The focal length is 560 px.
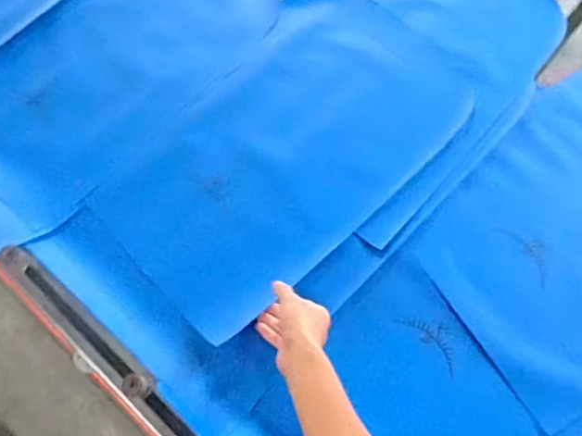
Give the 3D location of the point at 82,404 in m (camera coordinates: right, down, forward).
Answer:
(-0.555, 0.494, 1.501)

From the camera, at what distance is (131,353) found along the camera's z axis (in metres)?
0.703

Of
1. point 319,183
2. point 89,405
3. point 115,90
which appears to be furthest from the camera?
point 89,405

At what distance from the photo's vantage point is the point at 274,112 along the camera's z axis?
2.923 ft

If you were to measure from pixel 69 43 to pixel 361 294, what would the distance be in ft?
2.178

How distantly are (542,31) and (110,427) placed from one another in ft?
4.460

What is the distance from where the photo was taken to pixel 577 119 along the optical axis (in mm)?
876

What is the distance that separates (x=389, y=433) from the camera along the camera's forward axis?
71.3 centimetres

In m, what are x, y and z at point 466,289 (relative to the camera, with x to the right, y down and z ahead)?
(0.241, 0.097, 0.779)

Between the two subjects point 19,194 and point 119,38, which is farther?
point 119,38

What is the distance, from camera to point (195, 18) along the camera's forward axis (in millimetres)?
983

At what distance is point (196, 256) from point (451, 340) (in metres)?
0.363

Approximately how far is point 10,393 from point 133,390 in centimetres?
106.6

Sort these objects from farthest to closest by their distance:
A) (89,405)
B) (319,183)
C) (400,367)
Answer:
(89,405) > (319,183) > (400,367)

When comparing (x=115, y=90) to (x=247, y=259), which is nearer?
(x=247, y=259)

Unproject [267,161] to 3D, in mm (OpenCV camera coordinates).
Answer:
(-37, -88, 853)

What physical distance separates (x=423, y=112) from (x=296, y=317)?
1.403ft

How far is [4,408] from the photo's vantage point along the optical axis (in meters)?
1.511

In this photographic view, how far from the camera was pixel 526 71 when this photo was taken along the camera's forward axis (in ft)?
2.980

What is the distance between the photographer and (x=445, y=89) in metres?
0.901

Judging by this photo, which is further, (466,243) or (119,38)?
(119,38)

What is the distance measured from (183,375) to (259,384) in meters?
0.096

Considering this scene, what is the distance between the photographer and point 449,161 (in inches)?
33.43
